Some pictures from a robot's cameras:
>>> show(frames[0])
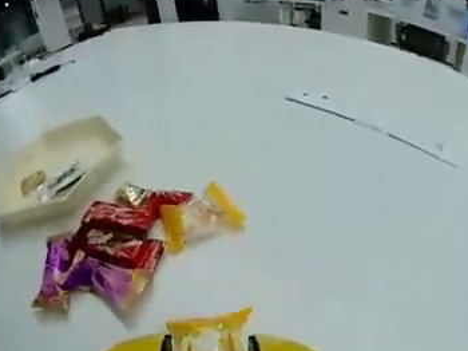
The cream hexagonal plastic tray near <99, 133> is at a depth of 402 mm.
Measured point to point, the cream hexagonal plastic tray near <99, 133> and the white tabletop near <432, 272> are 462 mm apart.
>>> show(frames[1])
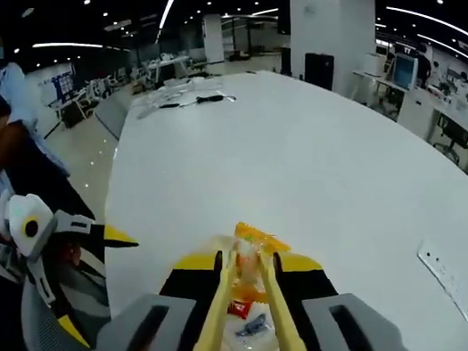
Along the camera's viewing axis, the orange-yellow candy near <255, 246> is 134 mm out.
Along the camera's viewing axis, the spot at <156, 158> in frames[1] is 566 mm out.
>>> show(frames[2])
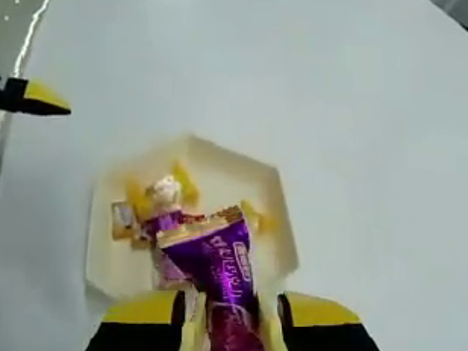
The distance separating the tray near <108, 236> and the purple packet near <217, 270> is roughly 210 mm.
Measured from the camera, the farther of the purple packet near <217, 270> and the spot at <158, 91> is the spot at <158, 91>.
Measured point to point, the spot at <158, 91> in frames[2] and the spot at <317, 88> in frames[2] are 248 mm apart.
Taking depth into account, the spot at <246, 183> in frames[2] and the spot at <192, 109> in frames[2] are 143 mm apart.
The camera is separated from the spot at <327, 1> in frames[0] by 1875 mm.
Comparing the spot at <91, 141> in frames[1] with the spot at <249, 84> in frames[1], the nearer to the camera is the spot at <249, 84> in frames[1].
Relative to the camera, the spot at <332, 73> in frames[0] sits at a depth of 551 mm.
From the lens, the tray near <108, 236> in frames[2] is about 310 mm away.
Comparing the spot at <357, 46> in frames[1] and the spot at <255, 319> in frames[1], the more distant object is the spot at <357, 46> in frames[1].
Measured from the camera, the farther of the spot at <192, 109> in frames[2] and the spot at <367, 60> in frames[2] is the spot at <367, 60> in frames[2].
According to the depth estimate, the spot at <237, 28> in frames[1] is 4737 mm from the camera.
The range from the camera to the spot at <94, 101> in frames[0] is 559 mm.
